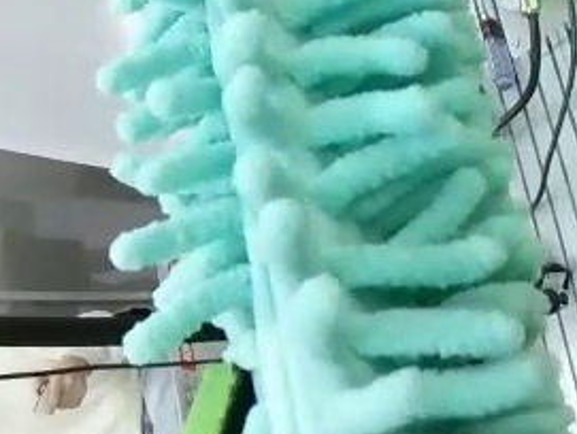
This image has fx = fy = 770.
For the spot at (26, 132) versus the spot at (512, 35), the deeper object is the spot at (512, 35).
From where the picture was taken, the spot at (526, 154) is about 79.0 centimeters away.
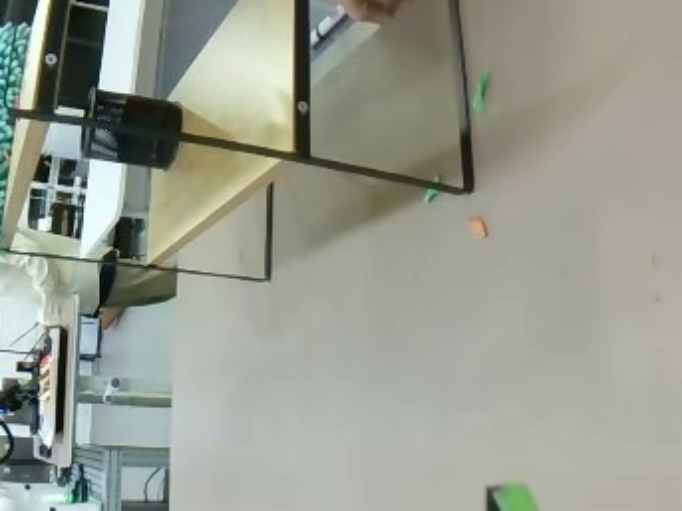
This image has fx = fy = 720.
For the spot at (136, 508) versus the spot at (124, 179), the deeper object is the spot at (136, 508).
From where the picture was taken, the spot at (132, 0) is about 236.4 centimeters away.
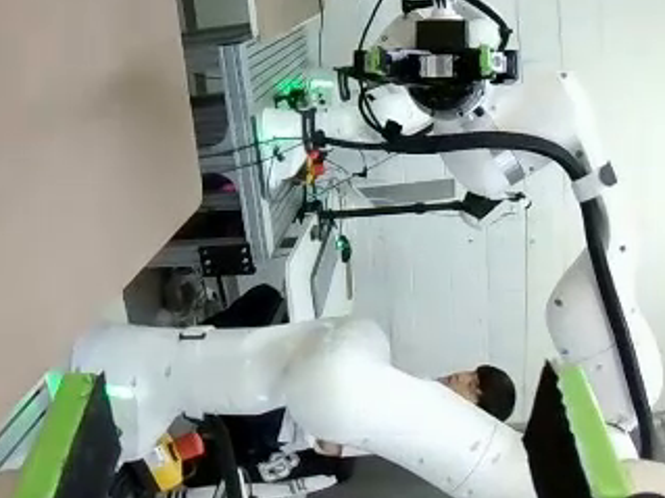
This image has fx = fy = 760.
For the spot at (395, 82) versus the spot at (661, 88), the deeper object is the spot at (661, 88).
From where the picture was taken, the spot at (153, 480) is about 106.9 centimeters away.
